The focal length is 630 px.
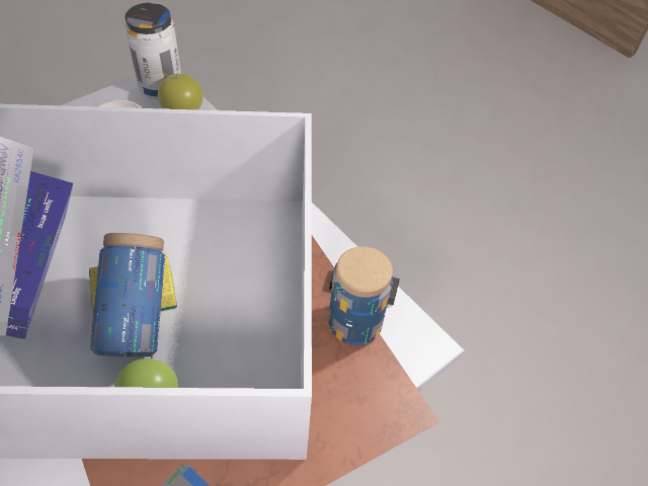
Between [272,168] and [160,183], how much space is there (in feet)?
0.556

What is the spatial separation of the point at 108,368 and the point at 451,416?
867 millimetres

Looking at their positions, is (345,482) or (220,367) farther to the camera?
(345,482)

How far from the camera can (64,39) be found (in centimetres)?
218.2

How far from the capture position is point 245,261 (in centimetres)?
88.1

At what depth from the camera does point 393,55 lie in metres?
2.226

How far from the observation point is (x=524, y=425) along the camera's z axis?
1395 millimetres

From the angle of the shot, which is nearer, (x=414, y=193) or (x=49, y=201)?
(x=49, y=201)

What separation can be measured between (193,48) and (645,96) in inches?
61.85

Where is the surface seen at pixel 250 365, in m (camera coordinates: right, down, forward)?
(-0.092, 0.153, 0.783)

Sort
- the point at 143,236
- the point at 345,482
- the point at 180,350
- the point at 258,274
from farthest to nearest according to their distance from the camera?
the point at 345,482, the point at 258,274, the point at 180,350, the point at 143,236

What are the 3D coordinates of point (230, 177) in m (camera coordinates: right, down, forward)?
(-0.137, -0.095, 0.913)

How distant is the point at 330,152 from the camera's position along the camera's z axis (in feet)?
6.245

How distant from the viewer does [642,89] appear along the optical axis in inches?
85.68

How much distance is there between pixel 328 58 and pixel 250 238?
1444 mm

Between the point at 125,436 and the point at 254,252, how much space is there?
0.322m

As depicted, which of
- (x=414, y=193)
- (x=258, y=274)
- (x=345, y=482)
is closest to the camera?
(x=258, y=274)

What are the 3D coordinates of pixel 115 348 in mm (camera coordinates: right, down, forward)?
(-237, 120, 712)

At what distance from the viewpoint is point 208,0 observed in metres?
2.381

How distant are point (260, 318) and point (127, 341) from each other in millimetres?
180

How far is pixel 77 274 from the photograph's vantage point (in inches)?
33.59

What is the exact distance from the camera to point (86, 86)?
2035 millimetres
